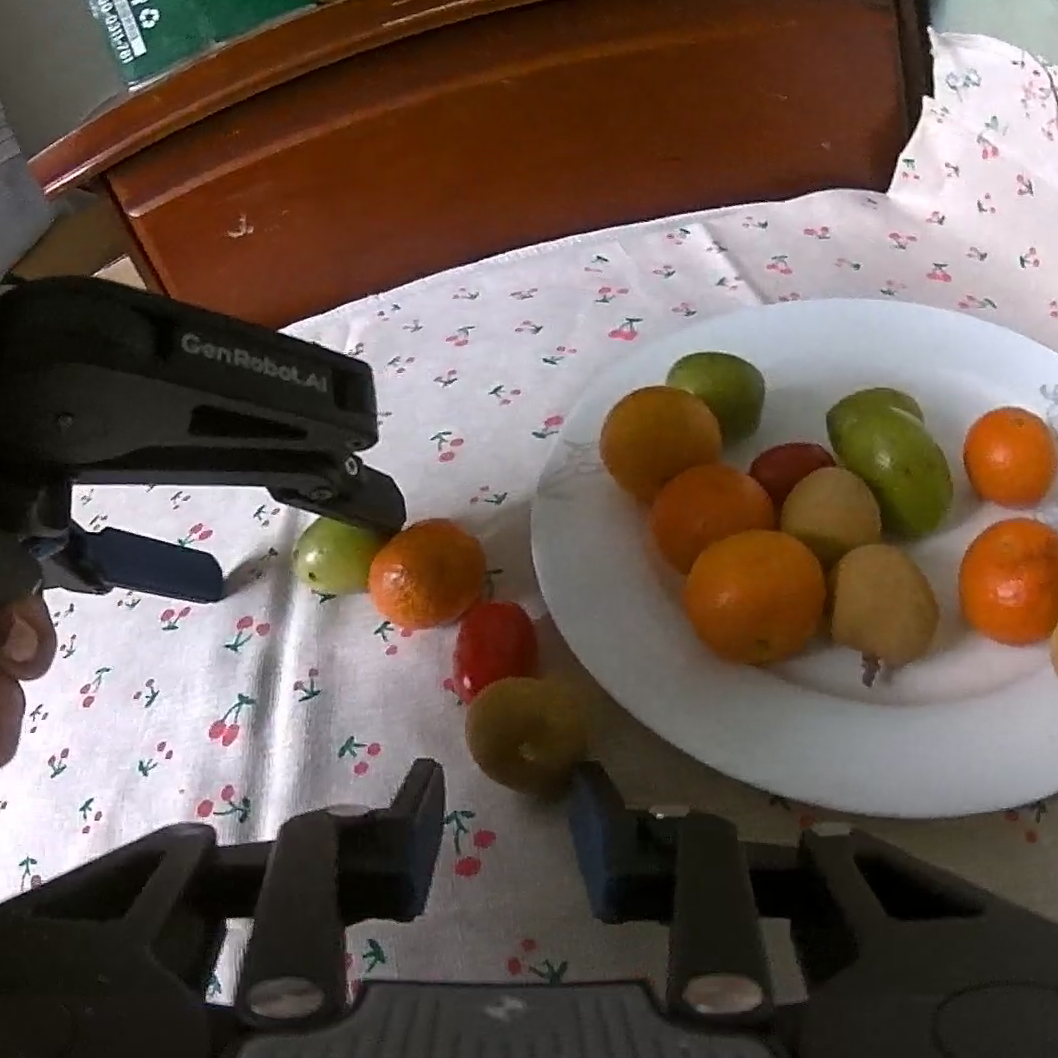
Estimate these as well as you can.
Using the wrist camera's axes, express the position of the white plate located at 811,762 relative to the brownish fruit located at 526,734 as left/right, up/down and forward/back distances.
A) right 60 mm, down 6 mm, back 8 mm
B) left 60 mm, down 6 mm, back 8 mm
A) right 60 mm, down 6 mm, back 8 mm
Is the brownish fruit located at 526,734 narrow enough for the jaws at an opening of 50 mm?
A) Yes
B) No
A) Yes
